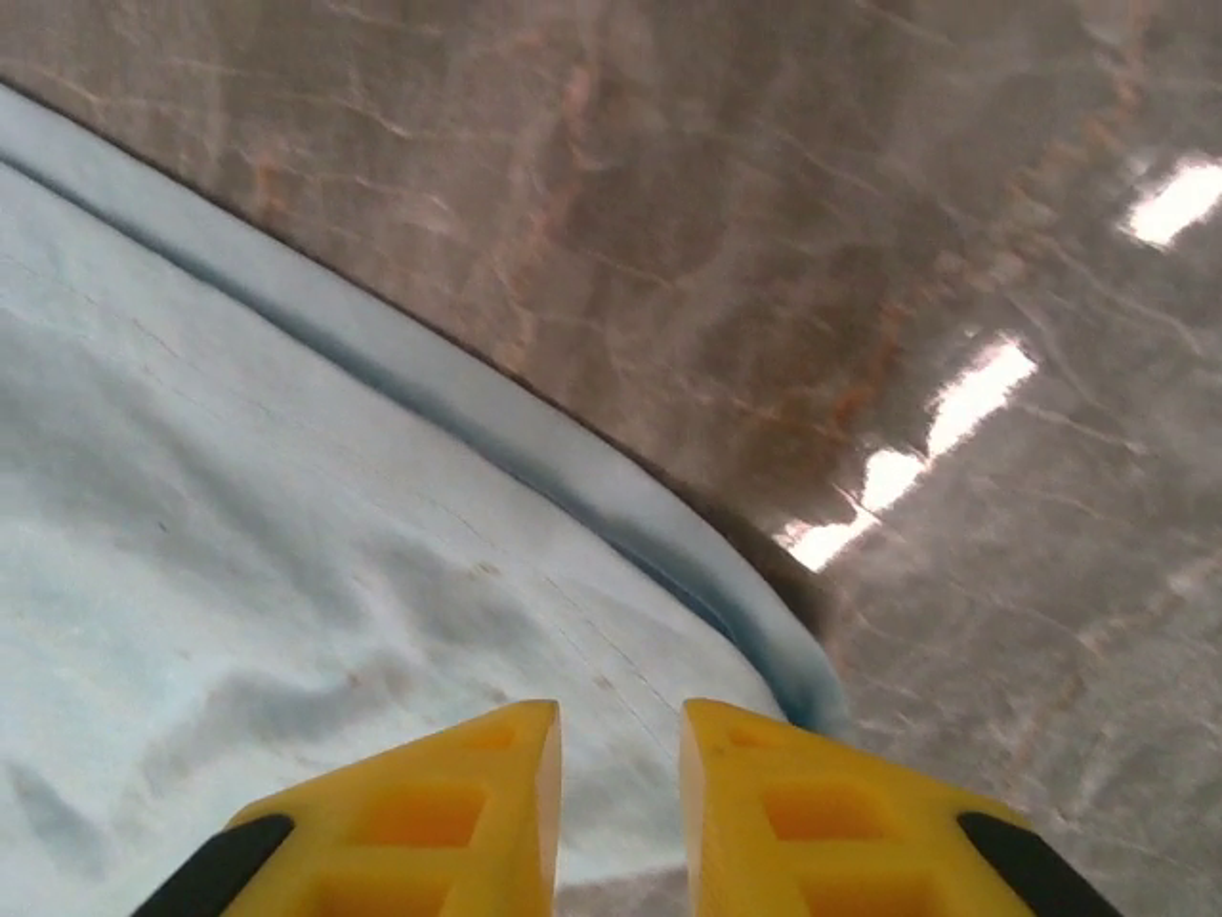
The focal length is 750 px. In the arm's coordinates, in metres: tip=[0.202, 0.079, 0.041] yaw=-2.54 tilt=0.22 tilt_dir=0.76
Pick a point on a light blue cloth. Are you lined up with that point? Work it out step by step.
Light blue cloth: at (298, 539)
Going straight down, the gripper lands at: (657, 602)
Error right in the picture ≈ -0.061 m
Error up in the picture ≈ 0.003 m
Picture right, in the arm's axes = (cos(yaw), sin(yaw)) = (cos(-2.54), sin(-2.54)) = (-0.824, -0.566)
Picture up, in the arm's axes = (-sin(yaw), cos(yaw)) = (0.566, -0.824)
Move = error right · picture right + error up · picture up = -0.061 · (-0.824, -0.566) + 0.003 · (0.566, -0.824) = (0.052, 0.032) m
Target = tip + move = (0.202, 0.079) + (0.052, 0.032) = (0.254, 0.111) m
Distance to move = √(0.052² + 0.032²) = 0.061 m
Lined up (within 0.02 m)? 0.061 ≥ 0.02, so no
